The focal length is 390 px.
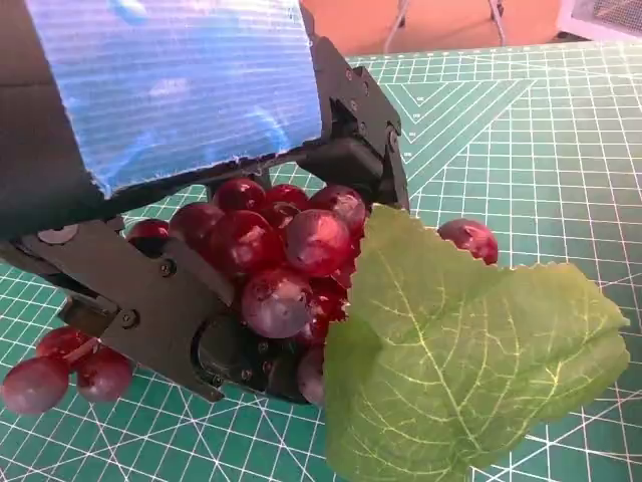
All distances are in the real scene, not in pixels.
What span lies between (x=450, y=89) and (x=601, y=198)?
104 mm

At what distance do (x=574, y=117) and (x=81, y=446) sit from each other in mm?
247

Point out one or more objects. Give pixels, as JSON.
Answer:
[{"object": "grapes", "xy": [277, 250]}, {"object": "green leaf", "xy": [461, 352]}]

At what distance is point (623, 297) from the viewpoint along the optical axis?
12.7 cm

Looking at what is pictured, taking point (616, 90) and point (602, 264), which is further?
point (616, 90)

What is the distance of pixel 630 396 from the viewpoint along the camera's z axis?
4.25 inches

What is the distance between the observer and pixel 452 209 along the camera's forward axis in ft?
0.541

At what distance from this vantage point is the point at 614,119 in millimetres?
181

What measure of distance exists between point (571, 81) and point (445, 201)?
0.358ft

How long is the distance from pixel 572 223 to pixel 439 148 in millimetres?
69

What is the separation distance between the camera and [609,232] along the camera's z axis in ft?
0.469

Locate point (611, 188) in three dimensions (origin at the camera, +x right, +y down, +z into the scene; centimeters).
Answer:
(11.7, -2.2, 15.6)

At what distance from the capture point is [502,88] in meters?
0.213

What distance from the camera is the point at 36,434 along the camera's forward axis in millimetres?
139

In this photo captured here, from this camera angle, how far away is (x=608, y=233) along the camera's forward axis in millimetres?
143

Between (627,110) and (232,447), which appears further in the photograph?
(627,110)

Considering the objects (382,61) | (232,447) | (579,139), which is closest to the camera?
(232,447)

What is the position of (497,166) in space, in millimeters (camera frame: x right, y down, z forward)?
(80, -35, 175)
